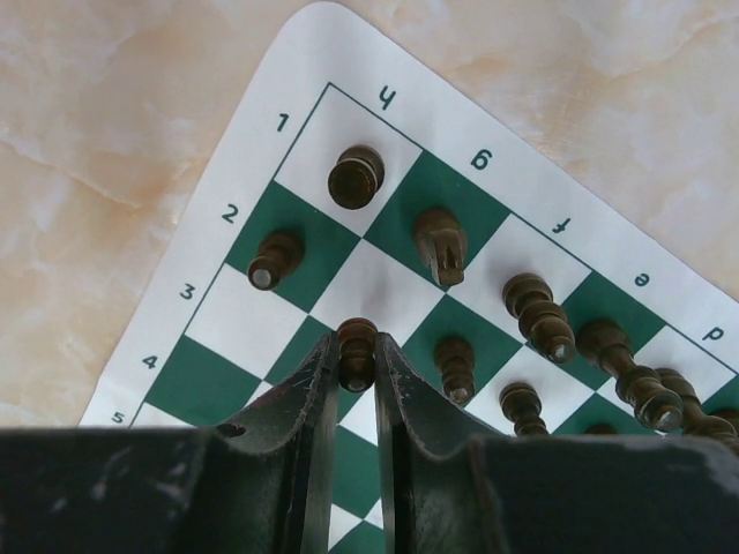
Prompt: how far apart the point at (538, 427) and the point at (704, 113)
(a) 4.6 in
(b) 8.8 in
Response: (a)

Prompt: Estimate the distance from the camera to the point at (277, 375).
(a) 18.5 in
(b) 29.4 in
(c) 7.3 in
(d) 11.6 in
Response: (c)

Prompt: How far would I have to move to get from the point at (277, 375) to the point at (551, 47) in a straight line?
(a) 10.8 in
(b) 6.0 in
(c) 35.0 in
(d) 19.4 in
Response: (b)

Prompt: Depth-wise, which is further back, the point at (551, 47) or the point at (116, 260)?
(a) the point at (551, 47)
(b) the point at (116, 260)
Response: (b)

Prompt: How far does the camera sit from the point at (704, 113)?
(a) 12.1 in
(b) 2.5 in
(c) 1.2 in
(d) 5.6 in
Response: (d)

Prompt: quick q: the point at (457, 253) under 10 in from the cam?
(a) No
(b) Yes
Response: (b)

Prompt: Depth reading at the point at (538, 427)?
(a) 6.2 in
(b) 12.3 in
Response: (a)

Prompt: What's the depth of the point at (81, 99) in this frame?
(a) 8.7 in
(b) 12.7 in
(c) 6.0 in
(d) 4.1 in
Response: (c)

